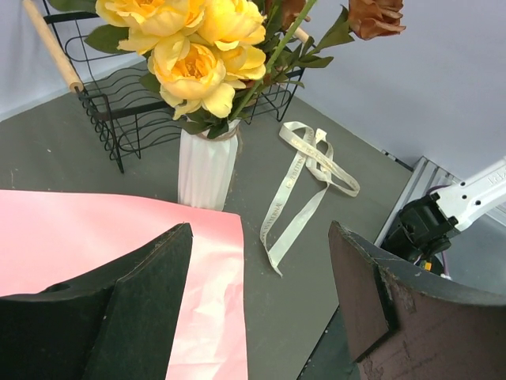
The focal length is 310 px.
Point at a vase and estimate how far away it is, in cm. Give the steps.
Pixel: (206, 160)
Edges: (179, 161), (233, 165)
Span in pixels = √((233 − 179)² + (165 − 161)²) = 54 px
True span ≈ 7.6 cm
Distance from the camera = focal length × true span / span in pixels = 310 × 7.6 / 54 = 43.6 cm
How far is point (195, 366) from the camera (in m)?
0.427
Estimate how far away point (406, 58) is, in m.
0.668
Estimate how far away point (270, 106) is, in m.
0.783
